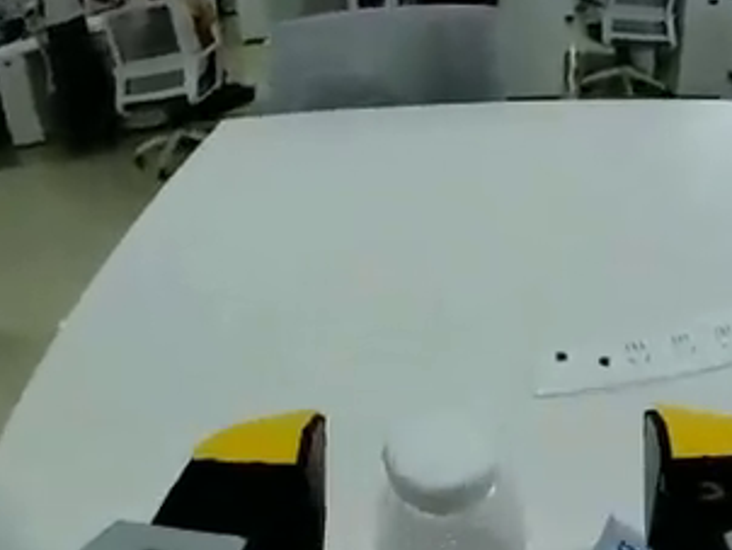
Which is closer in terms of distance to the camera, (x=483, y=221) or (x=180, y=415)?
(x=180, y=415)

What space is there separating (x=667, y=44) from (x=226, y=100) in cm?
288.0

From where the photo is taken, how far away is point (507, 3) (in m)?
2.539

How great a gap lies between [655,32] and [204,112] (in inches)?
111.96

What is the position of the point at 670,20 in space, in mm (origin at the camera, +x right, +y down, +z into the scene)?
(1810, -1531, 2428)

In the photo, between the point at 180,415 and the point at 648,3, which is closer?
the point at 180,415

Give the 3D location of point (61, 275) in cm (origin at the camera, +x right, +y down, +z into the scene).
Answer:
(-142.5, 6.2, 208.2)

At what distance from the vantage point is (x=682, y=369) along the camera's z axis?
334 mm

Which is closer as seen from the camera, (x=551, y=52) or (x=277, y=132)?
(x=277, y=132)

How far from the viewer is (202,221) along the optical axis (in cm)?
60.8

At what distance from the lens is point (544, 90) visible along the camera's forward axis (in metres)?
2.861

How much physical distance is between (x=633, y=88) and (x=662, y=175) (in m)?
2.928

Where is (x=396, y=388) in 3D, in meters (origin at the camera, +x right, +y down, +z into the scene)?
(0.020, 0.085, 0.377)

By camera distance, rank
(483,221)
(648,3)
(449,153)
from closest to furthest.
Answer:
(483,221)
(449,153)
(648,3)

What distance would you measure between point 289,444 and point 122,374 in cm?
38.3

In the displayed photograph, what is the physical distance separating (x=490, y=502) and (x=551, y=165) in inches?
21.78

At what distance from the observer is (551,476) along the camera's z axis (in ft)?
0.972

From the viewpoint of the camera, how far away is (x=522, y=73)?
9.154ft

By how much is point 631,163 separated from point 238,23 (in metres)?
5.149

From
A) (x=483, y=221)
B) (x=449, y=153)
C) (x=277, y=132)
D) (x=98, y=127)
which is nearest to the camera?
(x=483, y=221)

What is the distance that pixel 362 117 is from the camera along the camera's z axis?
824 mm

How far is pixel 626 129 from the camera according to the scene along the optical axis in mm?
680

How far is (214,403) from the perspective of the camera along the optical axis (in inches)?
15.12
